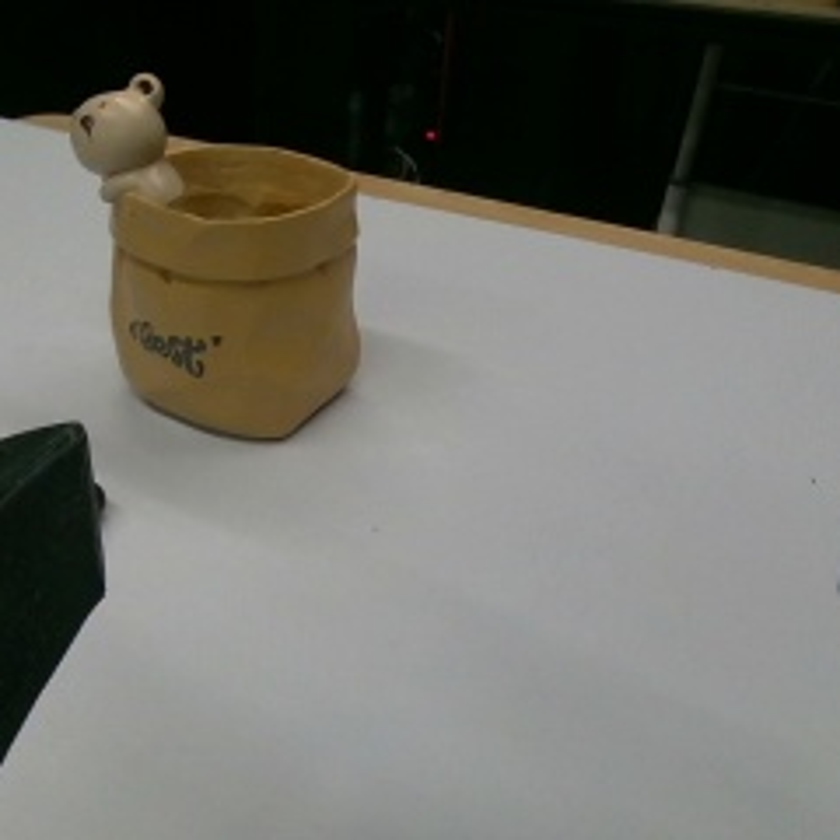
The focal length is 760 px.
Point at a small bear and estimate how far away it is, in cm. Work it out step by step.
Position in the image: (117, 120)
Opposite edges: (112, 91), (133, 190)
Size in the image = √((133 − 112)² + (190 − 91)²) = 101 px
True size ≈ 2.8 cm
Depth = focal length × true size ÷ size in the image = 760 × 2.8 ÷ 101 = 21.1 cm
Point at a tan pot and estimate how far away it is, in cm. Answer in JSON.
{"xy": [236, 260], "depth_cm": 21.4}
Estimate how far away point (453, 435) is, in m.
0.261
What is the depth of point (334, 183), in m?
0.251
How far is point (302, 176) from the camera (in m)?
0.261
